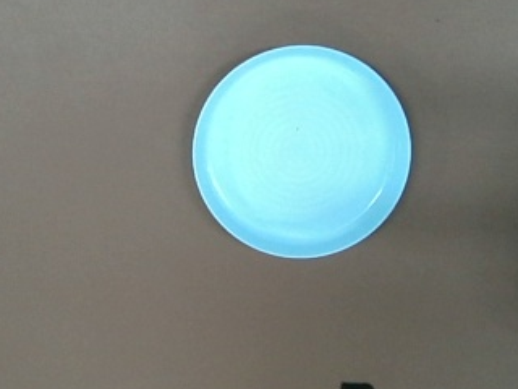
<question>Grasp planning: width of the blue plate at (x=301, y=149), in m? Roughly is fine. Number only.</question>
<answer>0.19</answer>
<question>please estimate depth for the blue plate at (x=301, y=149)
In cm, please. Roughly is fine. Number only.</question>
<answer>55</answer>
